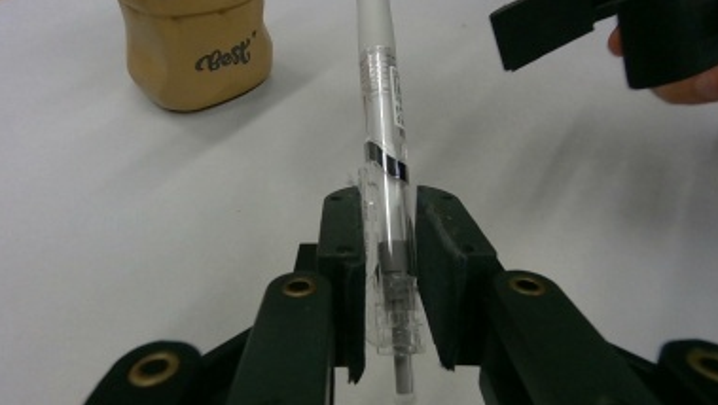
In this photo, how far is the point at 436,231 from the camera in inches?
3.17

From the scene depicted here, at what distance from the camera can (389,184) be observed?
3.59 inches

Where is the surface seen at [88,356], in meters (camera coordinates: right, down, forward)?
(-0.103, 0.059, 0.156)

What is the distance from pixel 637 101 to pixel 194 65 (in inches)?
11.53

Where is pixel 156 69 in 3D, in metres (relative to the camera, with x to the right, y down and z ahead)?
(-0.111, -0.073, 0.221)

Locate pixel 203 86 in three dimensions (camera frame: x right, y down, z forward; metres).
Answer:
(-0.088, -0.066, 0.230)

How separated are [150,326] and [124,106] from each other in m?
0.145

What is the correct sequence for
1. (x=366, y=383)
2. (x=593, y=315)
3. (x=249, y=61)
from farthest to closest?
(x=249, y=61), (x=593, y=315), (x=366, y=383)

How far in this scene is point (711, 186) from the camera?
0.239 metres

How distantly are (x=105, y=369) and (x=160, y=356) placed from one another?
12.4 centimetres

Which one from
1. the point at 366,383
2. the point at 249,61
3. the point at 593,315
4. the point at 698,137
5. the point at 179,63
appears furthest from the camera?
the point at 698,137

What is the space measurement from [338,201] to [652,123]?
274 mm

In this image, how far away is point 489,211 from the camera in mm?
215

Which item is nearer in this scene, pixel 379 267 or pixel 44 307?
pixel 379 267

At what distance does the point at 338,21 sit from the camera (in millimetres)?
323

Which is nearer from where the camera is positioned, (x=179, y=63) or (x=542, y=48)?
(x=542, y=48)

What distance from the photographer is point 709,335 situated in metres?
0.181

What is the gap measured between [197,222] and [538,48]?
16.9 centimetres

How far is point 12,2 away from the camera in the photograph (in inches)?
12.04

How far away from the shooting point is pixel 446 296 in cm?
7.5

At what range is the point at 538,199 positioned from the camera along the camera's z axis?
0.730 ft

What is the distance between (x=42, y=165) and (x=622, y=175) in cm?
32.0
